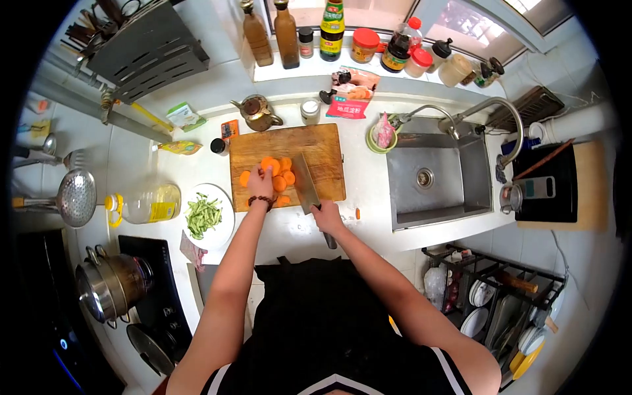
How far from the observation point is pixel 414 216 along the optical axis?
1010mm

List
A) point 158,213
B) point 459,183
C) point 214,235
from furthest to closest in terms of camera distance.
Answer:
1. point 459,183
2. point 214,235
3. point 158,213

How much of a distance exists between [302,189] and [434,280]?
120.7cm

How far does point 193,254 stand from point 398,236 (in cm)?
79.3

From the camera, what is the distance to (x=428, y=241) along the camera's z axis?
2.389 feet

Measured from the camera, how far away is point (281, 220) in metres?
0.699

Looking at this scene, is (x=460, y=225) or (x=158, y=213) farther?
(x=460, y=225)

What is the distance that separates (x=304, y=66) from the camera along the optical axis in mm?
549

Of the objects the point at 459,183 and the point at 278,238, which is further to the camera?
the point at 459,183

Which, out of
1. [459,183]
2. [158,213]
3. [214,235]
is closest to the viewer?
[158,213]

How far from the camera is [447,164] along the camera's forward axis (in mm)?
938

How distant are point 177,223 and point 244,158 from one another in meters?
0.395

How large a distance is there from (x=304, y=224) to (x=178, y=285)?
0.646m

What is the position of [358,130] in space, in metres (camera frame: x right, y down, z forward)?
(0.137, -0.227, 0.702)

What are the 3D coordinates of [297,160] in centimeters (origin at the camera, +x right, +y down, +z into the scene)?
(-7.4, -10.1, 62.7)

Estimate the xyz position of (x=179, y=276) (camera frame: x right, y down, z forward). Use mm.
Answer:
(-608, 360, 659)

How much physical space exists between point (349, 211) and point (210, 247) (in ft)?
1.773

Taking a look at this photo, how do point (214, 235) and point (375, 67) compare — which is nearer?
point (375, 67)

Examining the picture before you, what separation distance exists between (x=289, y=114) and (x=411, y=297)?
27.06 inches

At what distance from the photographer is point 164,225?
0.657 metres

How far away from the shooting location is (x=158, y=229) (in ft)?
2.183

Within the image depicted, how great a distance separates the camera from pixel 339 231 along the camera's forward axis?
50.4 cm

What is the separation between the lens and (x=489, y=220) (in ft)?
2.202
